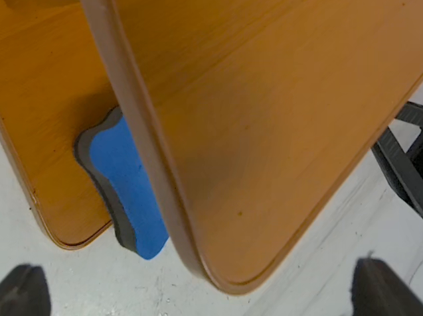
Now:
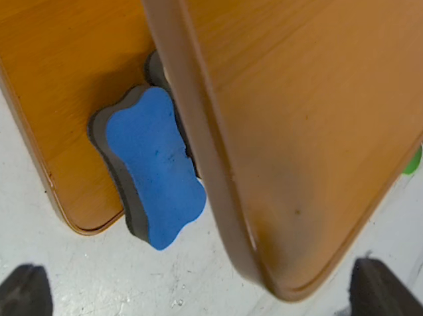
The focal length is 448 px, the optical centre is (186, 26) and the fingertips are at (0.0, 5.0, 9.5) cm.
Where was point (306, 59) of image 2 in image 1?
[244, 77]
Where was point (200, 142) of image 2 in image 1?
[145, 153]
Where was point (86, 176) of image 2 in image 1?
[70, 192]
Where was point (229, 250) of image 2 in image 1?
[179, 250]
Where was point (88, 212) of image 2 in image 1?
[72, 227]
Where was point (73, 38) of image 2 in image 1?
[55, 61]
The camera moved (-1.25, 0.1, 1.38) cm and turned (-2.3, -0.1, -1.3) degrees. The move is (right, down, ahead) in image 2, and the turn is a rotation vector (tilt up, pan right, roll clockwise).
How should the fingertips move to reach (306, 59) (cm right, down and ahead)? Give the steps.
Same point in image 1: (244, 77)
Lens distortion: small
Corrected for the turn = (244, 77) rotated by (2.3, 0.1, 1.3) degrees = (244, 60)
Shift in x = 244 - 306 = -62 px
Pixels from centre = 244 - 186 = 58 px
Depth = (focal length * move right - pixels from centre * move ahead) / shift = (448 * (-1.25) - 58 * 1.38) / (-62) = (-560 - 80.04) / (-62) = -640.04 / (-62) = 10.3 cm
Right of the camera = (x - centre x) * depth / focal length = (306 - 186) * 10.3 / 448 = 2.8 cm
Down from the camera = (y - centre y) * depth / focal length = (59 - 26) * 10.3 / 448 = 0.8 cm
Offset = (right, down, depth) - fingertips = (2.8, 0.8, 10.3) - (0.0, 5.0, 9.5) = (2.8, -4.2, 0.8) cm
Would the fingertips close on that exact spot? no
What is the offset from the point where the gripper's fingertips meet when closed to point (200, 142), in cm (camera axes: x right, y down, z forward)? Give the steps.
Same point in image 1: (145, 153)
Lens distortion: small
Corrected for the turn = (145, 153) rotated by (2.3, 0.1, 1.3) degrees = (144, 133)
Shift in x = 144 - 200 = -56 px
Pixels from centre = 144 - 186 = -42 px
Depth = (focal length * move right - pixels from centre * move ahead) / shift = (448 * (-1.25) - (-42) * 1.38) / (-56) = (-560 - (-57.96)) / (-56) = -502.04 / (-56) = 9.0 cm
Right of the camera = (x - centre x) * depth / focal length = (200 - 186) * 9.0 / 448 = 0.3 cm
Down from the camera = (y - centre y) * depth / focal length = (142 - 26) * 9.0 / 448 = 2.3 cm
Offset = (right, down, depth) - fingertips = (0.3, 2.3, 9.0) - (0.0, 5.0, 9.5) = (0.3, -2.7, -0.5) cm
Would the fingertips close on that exact spot? no
